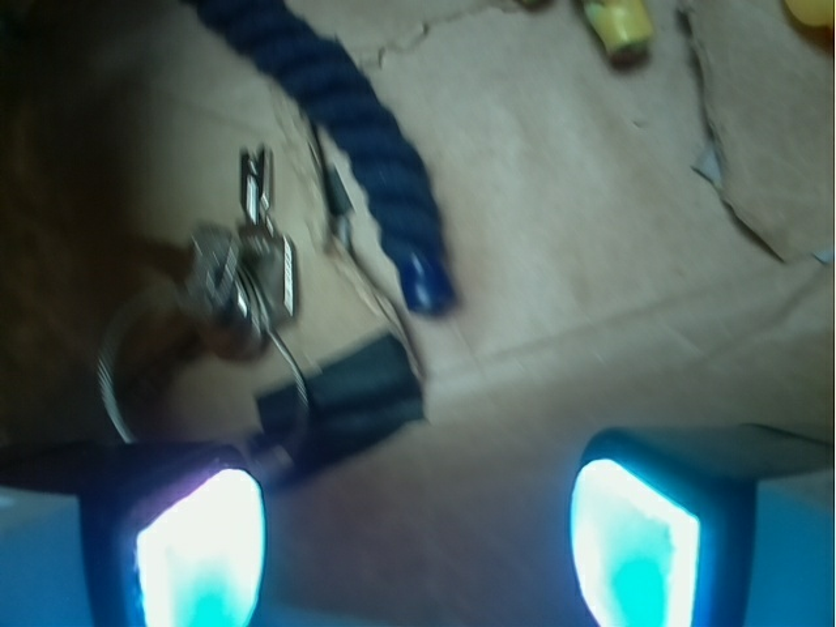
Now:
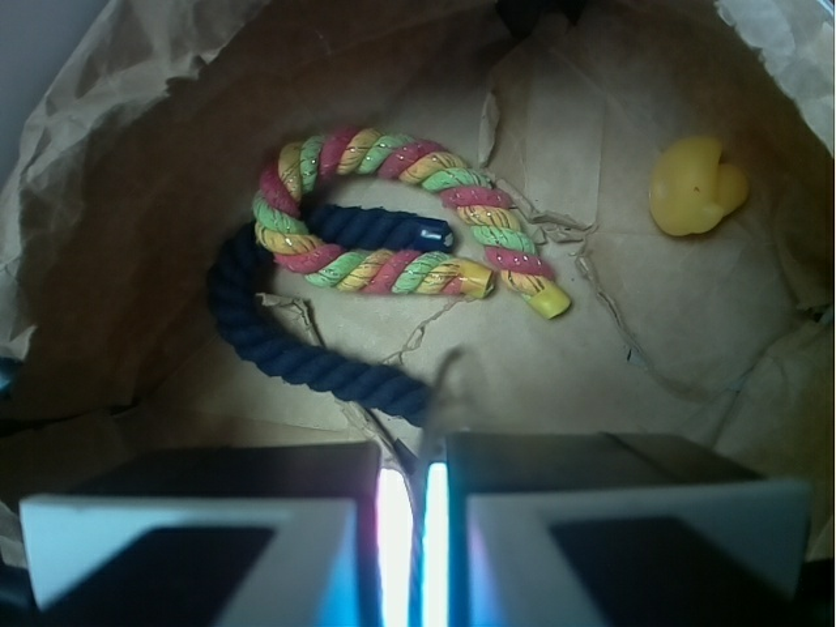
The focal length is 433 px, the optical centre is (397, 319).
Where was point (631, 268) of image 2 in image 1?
[746, 42]
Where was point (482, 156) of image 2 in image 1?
out of view
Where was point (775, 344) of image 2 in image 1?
out of view
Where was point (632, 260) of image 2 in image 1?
[750, 34]
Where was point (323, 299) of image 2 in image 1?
out of view
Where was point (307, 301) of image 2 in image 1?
out of view
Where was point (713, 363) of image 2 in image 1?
[809, 210]
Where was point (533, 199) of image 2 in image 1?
out of view
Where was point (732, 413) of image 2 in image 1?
[810, 287]
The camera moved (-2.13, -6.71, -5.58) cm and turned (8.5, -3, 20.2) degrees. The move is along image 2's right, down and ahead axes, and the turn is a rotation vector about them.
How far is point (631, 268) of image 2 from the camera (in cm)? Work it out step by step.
In image 1: (746, 42)
Lens distortion: too large to triangulate
Estimated depth ~ 16.5 cm
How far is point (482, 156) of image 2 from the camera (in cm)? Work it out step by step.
In image 1: out of view, so can't triangulate
Estimated depth ~ 17.4 cm
